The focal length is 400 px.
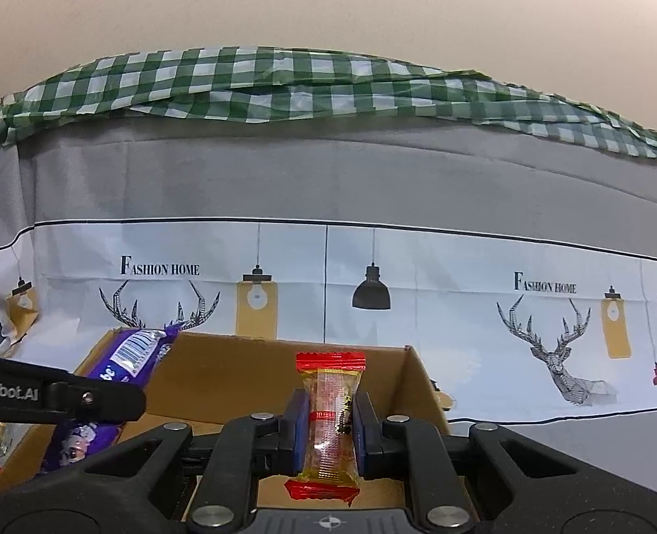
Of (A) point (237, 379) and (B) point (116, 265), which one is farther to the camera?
(B) point (116, 265)

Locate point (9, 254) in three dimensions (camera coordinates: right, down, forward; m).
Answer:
(-0.480, -0.033, 0.461)

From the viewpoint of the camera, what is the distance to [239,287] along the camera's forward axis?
567 mm

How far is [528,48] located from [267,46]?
52.2 cm

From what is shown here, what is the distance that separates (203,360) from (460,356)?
0.367m

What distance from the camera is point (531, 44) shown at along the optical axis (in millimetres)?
662

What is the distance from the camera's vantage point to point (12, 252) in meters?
0.466

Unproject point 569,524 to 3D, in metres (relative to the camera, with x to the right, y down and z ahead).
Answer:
(0.038, 0.039, 0.045)

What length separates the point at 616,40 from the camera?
65.8cm

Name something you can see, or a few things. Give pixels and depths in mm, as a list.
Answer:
- printed cloth (159,268): 564 mm

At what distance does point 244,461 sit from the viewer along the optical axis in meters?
0.073

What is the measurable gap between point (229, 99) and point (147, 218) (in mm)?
214

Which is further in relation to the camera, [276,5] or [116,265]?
[276,5]

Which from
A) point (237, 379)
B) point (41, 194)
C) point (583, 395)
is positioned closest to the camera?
point (237, 379)

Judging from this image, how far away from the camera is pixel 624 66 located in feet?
2.209

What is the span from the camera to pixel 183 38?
629 millimetres

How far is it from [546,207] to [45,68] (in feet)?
3.337

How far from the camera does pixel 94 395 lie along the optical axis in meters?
0.132
